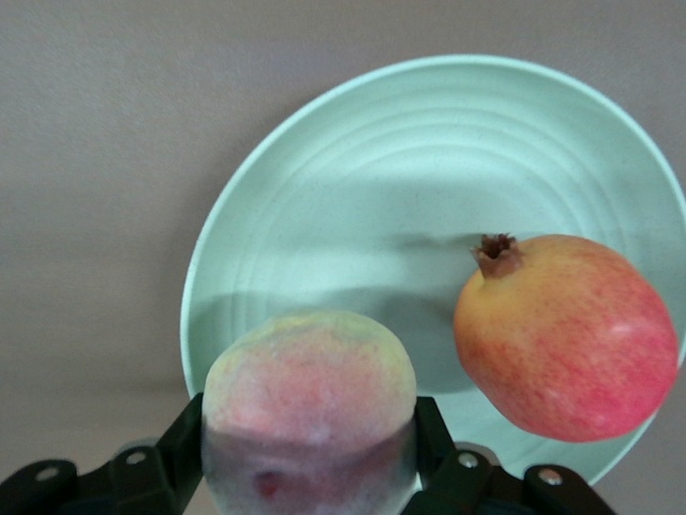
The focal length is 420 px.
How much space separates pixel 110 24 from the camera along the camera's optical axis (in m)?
0.16

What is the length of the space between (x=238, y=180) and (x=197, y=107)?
4.5cm

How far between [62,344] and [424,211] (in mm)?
176

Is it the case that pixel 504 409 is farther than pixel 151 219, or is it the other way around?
pixel 151 219

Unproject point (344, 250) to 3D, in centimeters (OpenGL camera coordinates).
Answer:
(-0.1, 0.4, -18.7)

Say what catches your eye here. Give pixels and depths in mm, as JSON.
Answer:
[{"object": "red-orange pomegranate", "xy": [562, 339], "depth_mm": 136}]

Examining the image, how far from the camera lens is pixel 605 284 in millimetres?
136

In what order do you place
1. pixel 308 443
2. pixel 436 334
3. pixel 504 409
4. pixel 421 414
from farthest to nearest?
pixel 436 334, pixel 504 409, pixel 421 414, pixel 308 443

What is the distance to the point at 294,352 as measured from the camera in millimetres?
120

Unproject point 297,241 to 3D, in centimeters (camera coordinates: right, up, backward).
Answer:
(-2.1, 0.8, -18.3)

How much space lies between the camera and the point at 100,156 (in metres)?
0.17

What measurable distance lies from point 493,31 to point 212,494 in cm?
20.4

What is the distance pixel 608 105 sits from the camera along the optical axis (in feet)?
0.52

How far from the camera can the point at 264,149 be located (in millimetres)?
150

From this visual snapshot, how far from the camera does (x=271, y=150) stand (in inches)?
6.03

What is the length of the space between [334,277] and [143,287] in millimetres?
86

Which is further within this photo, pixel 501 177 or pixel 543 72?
pixel 501 177

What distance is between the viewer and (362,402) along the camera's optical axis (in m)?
0.12
